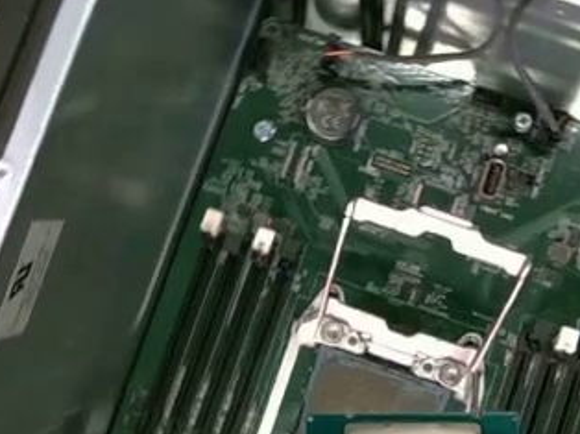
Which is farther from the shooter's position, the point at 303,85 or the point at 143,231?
the point at 303,85

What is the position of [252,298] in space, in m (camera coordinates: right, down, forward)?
(-0.014, 0.031, 0.283)

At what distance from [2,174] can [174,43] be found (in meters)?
0.094

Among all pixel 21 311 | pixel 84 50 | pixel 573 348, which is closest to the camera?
pixel 84 50

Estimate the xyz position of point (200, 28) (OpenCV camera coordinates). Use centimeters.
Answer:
(-2.9, -6.1, 23.9)

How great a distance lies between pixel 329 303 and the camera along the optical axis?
0.916 feet

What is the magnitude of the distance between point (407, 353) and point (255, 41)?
135 millimetres

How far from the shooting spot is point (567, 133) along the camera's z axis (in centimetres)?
27.4

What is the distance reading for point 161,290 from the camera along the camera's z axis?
29.2 centimetres

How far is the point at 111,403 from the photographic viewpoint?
28.8 centimetres

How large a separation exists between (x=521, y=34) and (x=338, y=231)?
11.2cm

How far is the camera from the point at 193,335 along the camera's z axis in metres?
0.286

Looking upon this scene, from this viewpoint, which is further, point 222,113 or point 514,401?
point 222,113

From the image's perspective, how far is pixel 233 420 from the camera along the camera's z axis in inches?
11.07

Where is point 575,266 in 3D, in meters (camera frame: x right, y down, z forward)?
(0.109, 0.019, 0.272)

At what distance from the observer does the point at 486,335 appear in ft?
0.890

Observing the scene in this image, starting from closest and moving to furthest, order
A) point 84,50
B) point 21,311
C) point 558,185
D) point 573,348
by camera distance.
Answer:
point 84,50 → point 21,311 → point 573,348 → point 558,185

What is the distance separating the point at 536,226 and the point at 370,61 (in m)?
0.091

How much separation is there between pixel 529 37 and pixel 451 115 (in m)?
0.051

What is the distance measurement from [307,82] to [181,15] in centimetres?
8.0

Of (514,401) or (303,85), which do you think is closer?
(514,401)

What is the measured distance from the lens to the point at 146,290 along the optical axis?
282 mm

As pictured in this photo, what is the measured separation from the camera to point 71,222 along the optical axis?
19.8 centimetres
